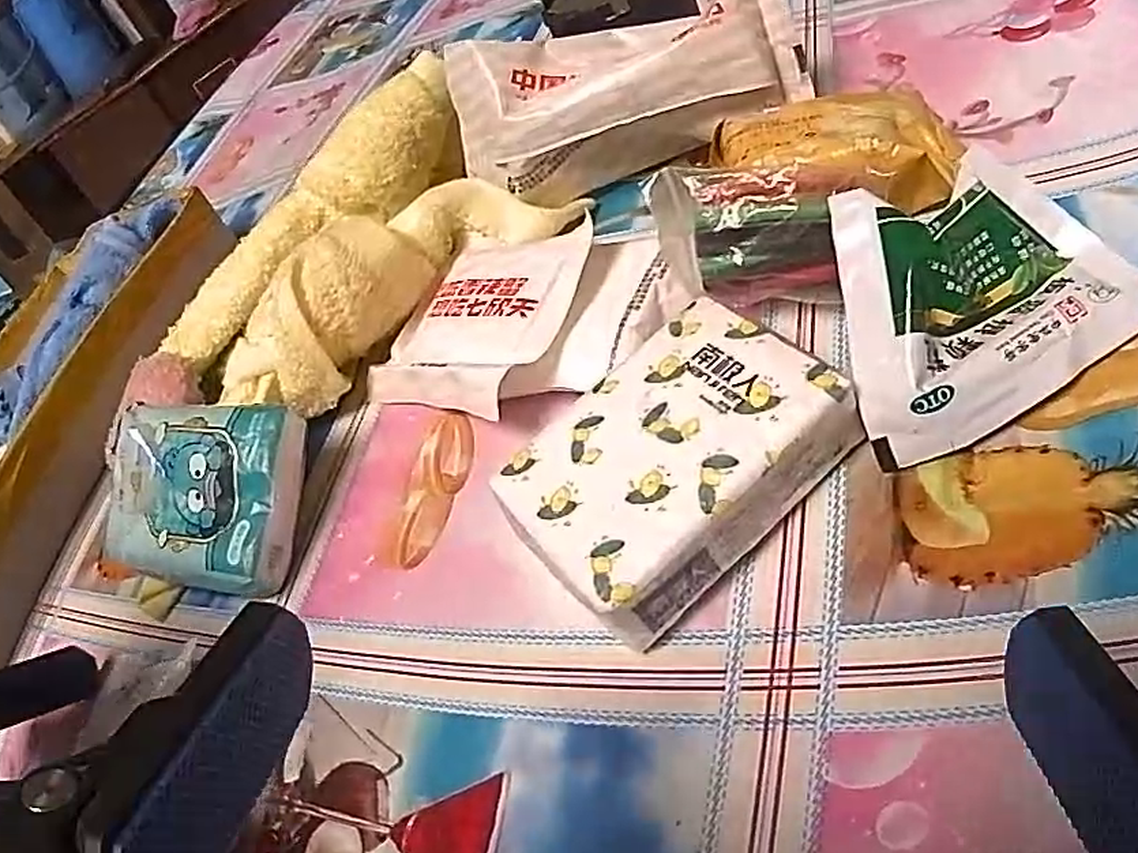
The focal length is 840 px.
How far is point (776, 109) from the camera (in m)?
0.260
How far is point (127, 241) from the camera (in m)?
0.381
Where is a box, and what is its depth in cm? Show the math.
Pixel: (665, 476)
Edge pixels: (556, 575), (793, 346)
Size in pixels = √((793 - 556)² + (575 - 346)²) = 330 px
Physical size ≈ 7.3 cm
Depth = focal length · physical size / size in pixels = 840 · 7.3 / 330 = 18.6 cm
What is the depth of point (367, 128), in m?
0.317
